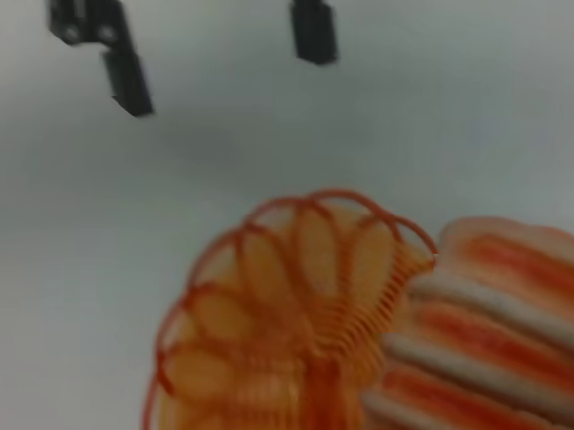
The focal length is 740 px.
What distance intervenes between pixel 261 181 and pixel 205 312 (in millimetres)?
67

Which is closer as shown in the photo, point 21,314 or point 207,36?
point 21,314

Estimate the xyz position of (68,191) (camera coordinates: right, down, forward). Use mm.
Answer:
(-96, -10, 329)

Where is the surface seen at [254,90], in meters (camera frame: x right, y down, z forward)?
(-0.015, -0.059, 0.355)

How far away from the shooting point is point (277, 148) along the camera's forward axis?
1.139 feet

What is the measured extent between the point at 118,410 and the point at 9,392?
4.4 cm

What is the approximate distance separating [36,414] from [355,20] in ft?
0.770

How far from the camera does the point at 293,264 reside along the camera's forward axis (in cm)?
31.9

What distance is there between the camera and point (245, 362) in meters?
0.308

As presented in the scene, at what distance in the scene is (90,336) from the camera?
31.1cm

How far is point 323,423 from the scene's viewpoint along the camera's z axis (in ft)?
0.987

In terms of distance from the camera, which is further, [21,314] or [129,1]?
[129,1]

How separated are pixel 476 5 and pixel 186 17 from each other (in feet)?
0.481

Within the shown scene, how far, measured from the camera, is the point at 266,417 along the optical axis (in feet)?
0.992

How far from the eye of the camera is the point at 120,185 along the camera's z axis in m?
0.333

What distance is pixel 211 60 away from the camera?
0.358 metres

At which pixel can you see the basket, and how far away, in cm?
(276, 356), 30.8 cm
